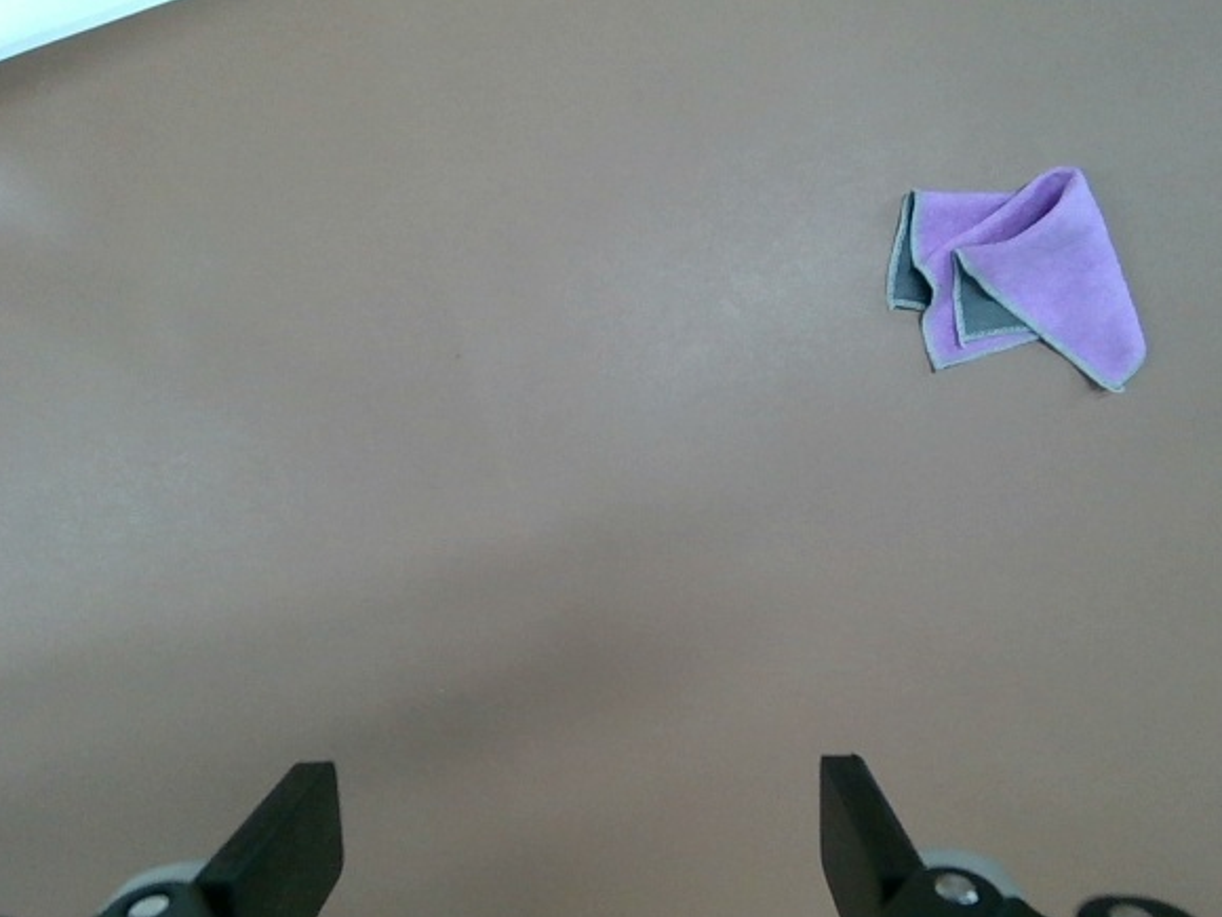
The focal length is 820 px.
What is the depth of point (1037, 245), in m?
0.575
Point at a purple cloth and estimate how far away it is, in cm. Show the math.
Pixel: (1003, 270)
Endpoints: (907, 307), (1122, 275)
Size in pixels = √((1122 - 907)² + (307 - 275)²) = 217 px
Real size ≈ 15.4 cm
Distance from the camera = focal length × real size / size in pixels = 820 × 15.4 / 217 = 58.2 cm
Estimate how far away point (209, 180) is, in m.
0.608
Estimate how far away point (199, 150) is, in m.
0.606
